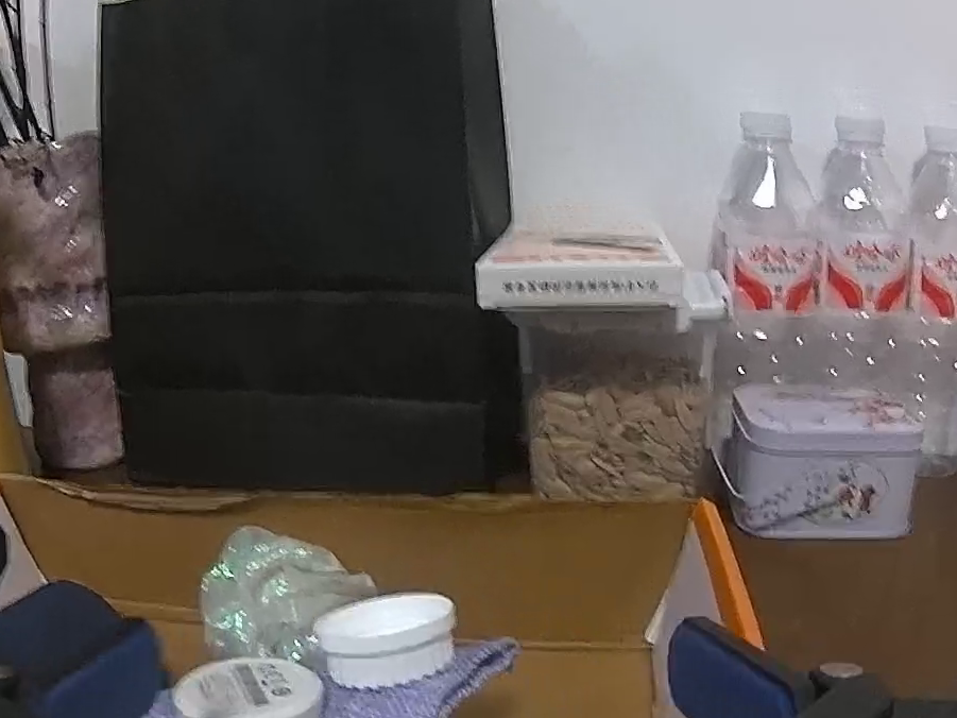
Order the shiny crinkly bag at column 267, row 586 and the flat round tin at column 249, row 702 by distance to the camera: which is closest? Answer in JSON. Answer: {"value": "flat round tin"}
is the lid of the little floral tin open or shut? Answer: the lid is shut.
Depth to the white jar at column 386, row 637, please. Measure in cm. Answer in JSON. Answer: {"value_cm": 21.3}
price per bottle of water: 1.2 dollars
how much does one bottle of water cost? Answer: 1.2 dollars
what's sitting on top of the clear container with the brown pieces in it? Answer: a flat white box with printing
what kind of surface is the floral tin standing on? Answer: it's on a plain brown tabletop.
